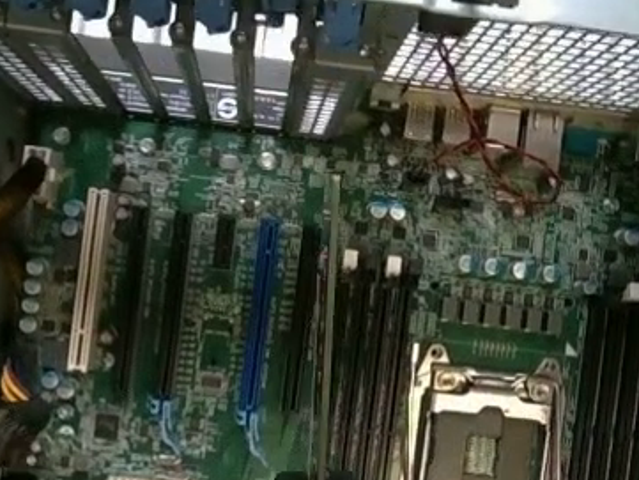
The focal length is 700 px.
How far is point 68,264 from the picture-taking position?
324mm

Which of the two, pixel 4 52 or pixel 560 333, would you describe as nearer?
pixel 4 52

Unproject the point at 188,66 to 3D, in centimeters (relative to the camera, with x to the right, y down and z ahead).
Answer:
(-4.7, -6.2, 25.3)

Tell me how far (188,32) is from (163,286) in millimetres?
138

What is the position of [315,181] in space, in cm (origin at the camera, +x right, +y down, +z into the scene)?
(-0.2, -2.8, 34.2)

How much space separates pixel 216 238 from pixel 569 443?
0.20 metres

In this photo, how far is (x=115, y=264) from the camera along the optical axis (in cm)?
32.8

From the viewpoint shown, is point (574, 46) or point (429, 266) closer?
point (574, 46)

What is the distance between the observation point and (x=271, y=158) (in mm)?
339

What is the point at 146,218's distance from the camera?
0.32 metres

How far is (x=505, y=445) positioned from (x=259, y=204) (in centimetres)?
16.6

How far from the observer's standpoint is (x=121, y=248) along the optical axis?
32.8 cm

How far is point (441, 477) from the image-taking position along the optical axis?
33.3 cm

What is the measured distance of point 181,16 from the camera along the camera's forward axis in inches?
8.98

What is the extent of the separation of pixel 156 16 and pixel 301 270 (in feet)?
0.47

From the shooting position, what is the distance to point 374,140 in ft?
1.14

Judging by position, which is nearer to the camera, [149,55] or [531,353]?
[149,55]

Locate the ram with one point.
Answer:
(326, 321)

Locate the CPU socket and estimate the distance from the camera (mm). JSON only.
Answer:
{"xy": [482, 454], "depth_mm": 337}
